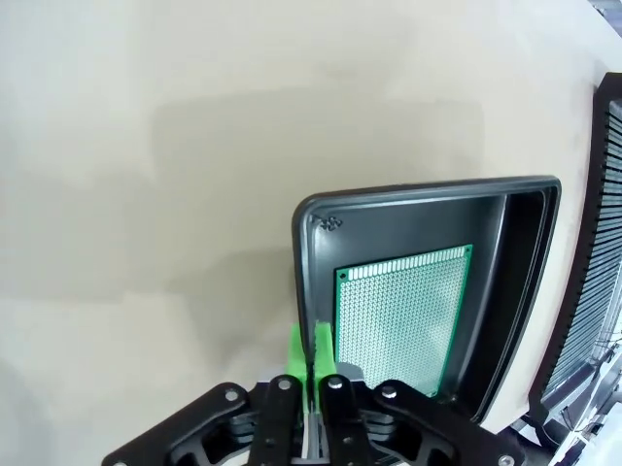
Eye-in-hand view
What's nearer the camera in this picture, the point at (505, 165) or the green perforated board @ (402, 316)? The green perforated board @ (402, 316).
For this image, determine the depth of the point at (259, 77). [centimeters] 15.6 cm.
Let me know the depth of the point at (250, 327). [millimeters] 193 mm.
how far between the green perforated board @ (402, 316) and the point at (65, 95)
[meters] 0.194 m.
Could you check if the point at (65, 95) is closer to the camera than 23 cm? Yes.
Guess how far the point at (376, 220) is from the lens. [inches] 5.6 in.
